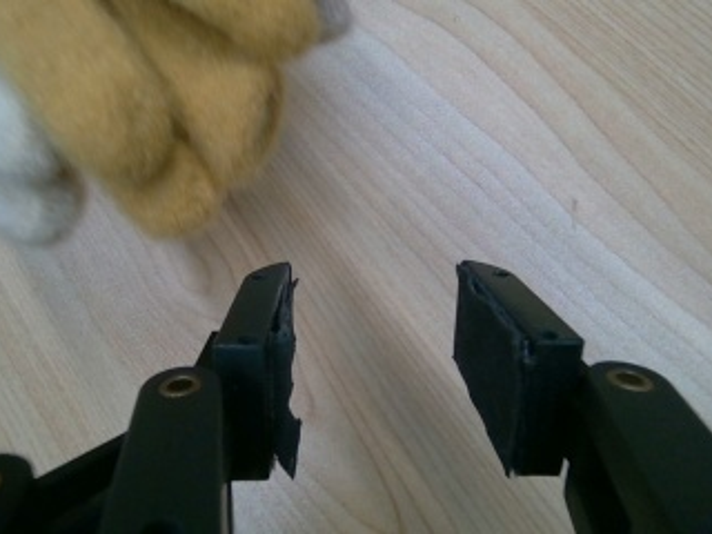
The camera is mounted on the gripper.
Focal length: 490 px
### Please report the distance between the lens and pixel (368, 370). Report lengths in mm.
141 mm, roughly.

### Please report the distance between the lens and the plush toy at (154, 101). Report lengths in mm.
86 mm, roughly.

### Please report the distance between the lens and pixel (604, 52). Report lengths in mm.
164 mm, roughly.

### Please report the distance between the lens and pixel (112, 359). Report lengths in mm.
143 mm, roughly.

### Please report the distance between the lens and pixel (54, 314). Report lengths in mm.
147 mm, roughly.

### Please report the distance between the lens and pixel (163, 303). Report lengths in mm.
147 mm, roughly.

